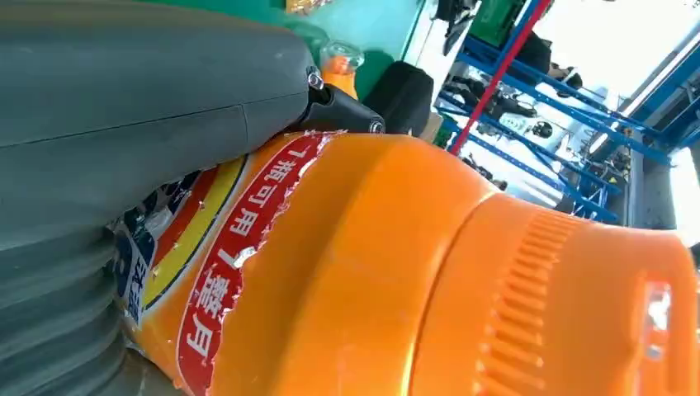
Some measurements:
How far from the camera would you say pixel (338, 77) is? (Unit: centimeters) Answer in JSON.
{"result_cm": 50.3}

